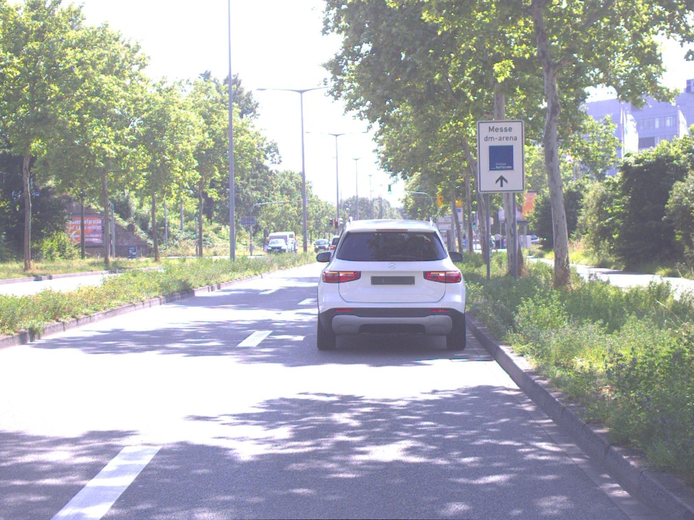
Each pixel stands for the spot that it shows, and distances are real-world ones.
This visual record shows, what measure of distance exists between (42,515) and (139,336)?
41.8 feet

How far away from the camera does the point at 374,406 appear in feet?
41.0

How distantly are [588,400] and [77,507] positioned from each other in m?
4.90

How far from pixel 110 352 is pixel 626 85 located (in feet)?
97.0

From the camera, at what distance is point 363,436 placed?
1087 cm

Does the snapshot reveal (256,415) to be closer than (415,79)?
Yes

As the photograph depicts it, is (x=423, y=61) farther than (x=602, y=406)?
Yes

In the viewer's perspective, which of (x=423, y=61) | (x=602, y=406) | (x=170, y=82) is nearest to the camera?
(x=602, y=406)

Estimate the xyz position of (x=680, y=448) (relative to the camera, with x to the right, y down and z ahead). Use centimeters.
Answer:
(178, 100, 796)

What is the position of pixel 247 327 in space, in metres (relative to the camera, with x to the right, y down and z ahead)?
(-1.51, 1.01, 22.53)

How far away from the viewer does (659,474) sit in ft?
27.3

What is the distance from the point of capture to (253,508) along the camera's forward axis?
8.03m

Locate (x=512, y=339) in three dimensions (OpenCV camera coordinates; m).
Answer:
(1.97, 0.94, 17.70)

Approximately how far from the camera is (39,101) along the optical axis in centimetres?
5721

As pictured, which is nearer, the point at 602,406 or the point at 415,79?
the point at 602,406

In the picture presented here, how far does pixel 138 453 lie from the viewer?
989 centimetres

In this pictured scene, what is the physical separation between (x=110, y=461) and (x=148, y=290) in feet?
64.5

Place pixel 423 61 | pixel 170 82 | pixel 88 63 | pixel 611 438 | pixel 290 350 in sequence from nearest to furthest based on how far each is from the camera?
pixel 611 438
pixel 290 350
pixel 423 61
pixel 88 63
pixel 170 82

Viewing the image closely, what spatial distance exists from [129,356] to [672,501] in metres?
10.3

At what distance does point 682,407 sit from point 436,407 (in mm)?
3649

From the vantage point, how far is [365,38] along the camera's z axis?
39547 millimetres

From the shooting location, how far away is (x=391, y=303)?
17.3m

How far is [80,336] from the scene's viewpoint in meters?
20.4
